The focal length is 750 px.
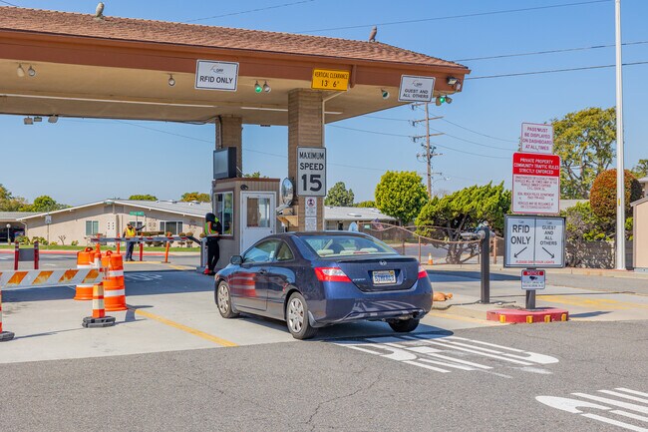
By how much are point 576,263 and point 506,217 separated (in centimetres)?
1801

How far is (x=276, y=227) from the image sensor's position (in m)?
20.3

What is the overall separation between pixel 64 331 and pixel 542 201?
7814 millimetres

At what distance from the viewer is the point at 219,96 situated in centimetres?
1933

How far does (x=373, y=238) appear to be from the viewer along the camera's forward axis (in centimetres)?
1109

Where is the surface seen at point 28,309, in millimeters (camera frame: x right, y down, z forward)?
(-5267, 1670, 13406)

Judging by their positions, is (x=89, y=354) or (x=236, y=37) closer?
(x=89, y=354)

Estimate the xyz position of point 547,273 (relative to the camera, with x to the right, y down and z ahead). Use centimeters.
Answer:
(744, 192, 2500)

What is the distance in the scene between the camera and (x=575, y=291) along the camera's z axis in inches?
701

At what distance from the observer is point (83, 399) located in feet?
22.0

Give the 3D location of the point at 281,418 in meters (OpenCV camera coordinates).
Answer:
(-0.34, 1.64, 6.09)

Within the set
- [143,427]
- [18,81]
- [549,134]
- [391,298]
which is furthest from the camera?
[18,81]

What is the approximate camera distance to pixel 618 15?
1003 inches

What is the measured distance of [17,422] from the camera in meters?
5.95

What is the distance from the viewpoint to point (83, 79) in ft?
55.0

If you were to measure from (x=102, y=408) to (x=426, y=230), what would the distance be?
2643 centimetres

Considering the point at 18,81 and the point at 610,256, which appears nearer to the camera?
the point at 18,81

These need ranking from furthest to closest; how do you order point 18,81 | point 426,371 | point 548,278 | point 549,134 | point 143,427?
point 548,278 → point 18,81 → point 549,134 → point 426,371 → point 143,427

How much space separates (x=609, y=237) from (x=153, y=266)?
17268mm

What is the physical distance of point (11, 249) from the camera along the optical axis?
52.3m

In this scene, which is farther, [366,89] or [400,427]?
[366,89]

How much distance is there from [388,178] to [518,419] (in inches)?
2848

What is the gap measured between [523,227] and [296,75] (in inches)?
262
